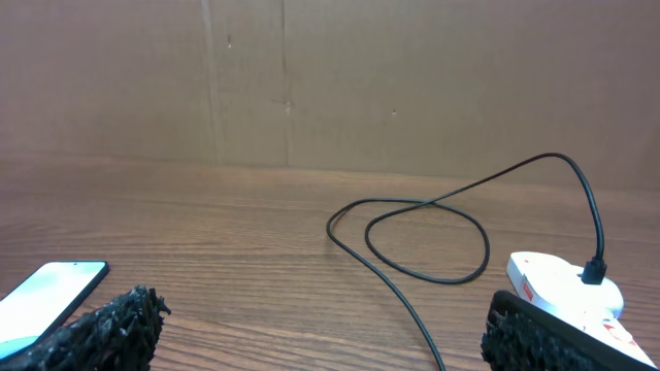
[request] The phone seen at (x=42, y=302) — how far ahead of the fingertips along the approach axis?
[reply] Approx. 17.5 centimetres.
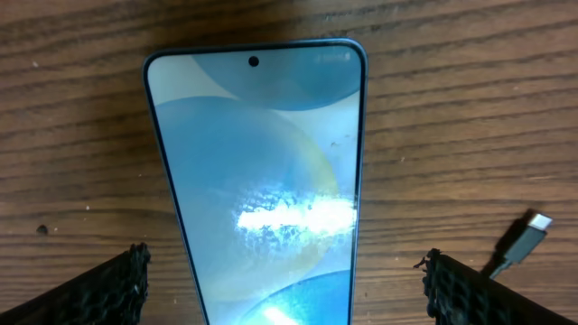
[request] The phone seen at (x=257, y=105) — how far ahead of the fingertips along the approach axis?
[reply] Approx. 2.9 centimetres.
